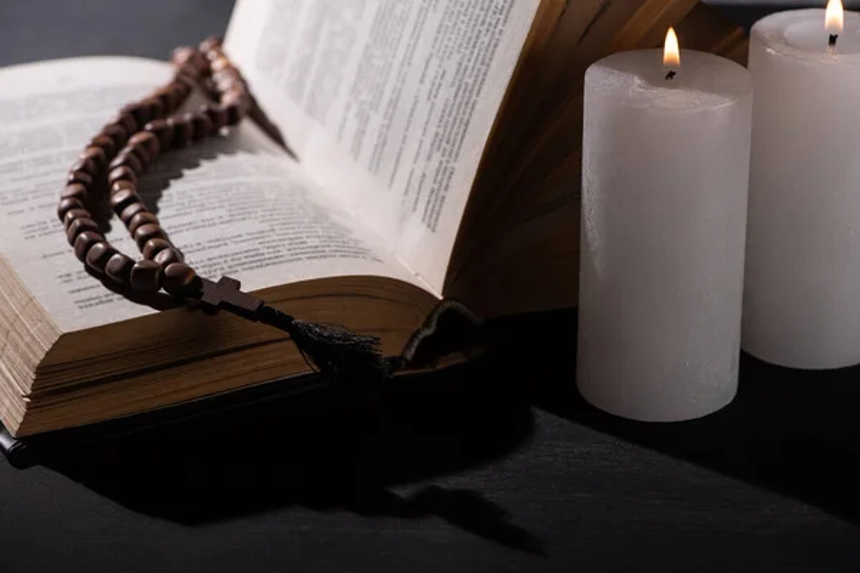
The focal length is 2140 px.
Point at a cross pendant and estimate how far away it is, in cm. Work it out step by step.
Location: (230, 298)
Edge pixels: (202, 290), (260, 308)
Size in the image = √((260 − 202)² + (308 − 290)²) = 61 px
Physical size ≈ 2.2 cm
Depth = focal length × physical size ÷ size in the image = 2140 × 2.2 ÷ 61 = 77.2 cm
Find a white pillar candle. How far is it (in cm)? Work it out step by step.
Location: (664, 234)
Edge pixels: (655, 420), (661, 53)
Size in the image = √((661 − 655)² + (420 − 53)²) = 367 px
Physical size ≈ 13.4 cm
Depth = focal length × physical size ÷ size in the image = 2140 × 13.4 ÷ 367 = 78.1 cm
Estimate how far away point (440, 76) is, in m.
0.871
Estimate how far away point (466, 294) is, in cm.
85.4
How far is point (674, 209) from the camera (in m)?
0.772
